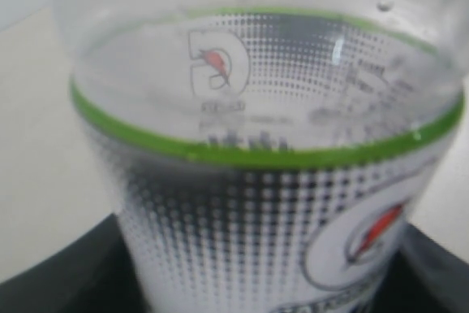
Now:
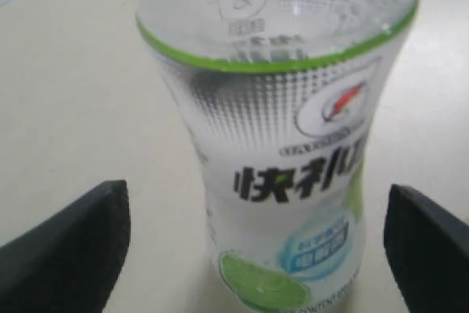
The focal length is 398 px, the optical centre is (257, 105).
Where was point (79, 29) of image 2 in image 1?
[49, 80]
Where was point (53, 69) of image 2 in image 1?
[10, 127]
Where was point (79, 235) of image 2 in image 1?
on the gripper
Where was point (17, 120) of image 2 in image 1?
out of view
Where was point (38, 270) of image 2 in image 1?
on the gripper
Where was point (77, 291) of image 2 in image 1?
on the gripper
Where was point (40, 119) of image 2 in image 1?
out of view
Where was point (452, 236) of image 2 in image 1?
on the gripper
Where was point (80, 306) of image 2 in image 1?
on the gripper
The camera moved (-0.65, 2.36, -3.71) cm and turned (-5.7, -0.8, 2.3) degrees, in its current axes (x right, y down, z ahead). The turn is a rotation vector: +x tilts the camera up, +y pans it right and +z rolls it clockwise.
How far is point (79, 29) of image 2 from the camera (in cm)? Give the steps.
Match in image 1: (49, 80)
Lens distortion: small
With the camera's turn undone = (49, 80) rotated by (5.7, 0.8, -2.3) degrees = (52, 49)
Disparity in x = 52 - 79 = -27 px
Pixels from centre = 52 - 257 = -205 px
Depth = (focal length × move right - pixels from centre × move ahead) / disparity = (398 × (-0.65) - (-205) × (-3.71)) / (-27) = (-258.7 - 760.55) / (-27) = -1019.25 / (-27) = 37.8 cm
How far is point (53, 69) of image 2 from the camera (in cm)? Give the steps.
Match in image 1: (10, 127)
Lens distortion: small
With the camera's turn undone = (10, 127) rotated by (5.7, 0.8, -2.3) degrees = (18, 97)
Disparity in x = 18 - 53 = -35 px
Pixels from centre = 18 - 257 = -239 px
Depth = (focal length × move right - pixels from centre × move ahead) / disparity = (398 × (-0.65) - (-239) × (-3.71)) / (-35) = (-258.7 - 886.69) / (-35) = -1145.39 / (-35) = 32.7 cm
